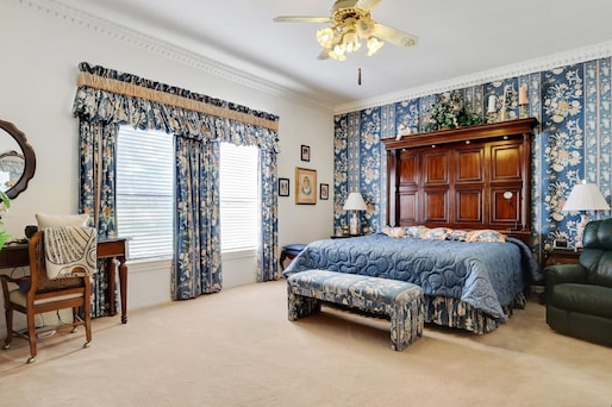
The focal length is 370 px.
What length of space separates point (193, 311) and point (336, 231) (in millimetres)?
3391

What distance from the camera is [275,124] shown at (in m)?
5.53

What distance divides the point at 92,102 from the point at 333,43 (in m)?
2.38

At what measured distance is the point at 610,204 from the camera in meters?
4.18

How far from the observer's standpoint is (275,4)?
341 centimetres

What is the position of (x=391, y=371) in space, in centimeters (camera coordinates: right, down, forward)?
(58, 116, 246)

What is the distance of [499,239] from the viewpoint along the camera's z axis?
14.0 feet

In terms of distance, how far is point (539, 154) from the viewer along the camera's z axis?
4675 mm

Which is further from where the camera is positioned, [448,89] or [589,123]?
[448,89]

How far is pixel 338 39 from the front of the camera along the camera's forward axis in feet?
10.0

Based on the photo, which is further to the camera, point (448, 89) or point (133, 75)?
point (448, 89)

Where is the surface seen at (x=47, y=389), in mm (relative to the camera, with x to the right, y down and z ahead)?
(-1610, 1161, 2241)

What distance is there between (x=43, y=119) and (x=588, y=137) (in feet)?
19.1

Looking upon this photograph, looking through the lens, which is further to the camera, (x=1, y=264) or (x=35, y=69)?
(x=35, y=69)

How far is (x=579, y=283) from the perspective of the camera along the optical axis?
11.1 feet

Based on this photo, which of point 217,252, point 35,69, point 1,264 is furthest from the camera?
point 217,252

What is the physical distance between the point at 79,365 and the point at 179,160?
246 cm

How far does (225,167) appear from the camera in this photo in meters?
5.08

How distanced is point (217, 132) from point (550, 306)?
4074mm

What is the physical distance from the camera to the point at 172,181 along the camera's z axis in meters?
4.41

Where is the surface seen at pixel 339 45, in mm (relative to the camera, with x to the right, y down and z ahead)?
(278, -1284, 3066)

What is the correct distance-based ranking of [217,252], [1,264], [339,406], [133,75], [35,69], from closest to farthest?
[339,406] → [1,264] → [35,69] → [133,75] → [217,252]

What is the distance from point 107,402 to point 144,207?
247cm
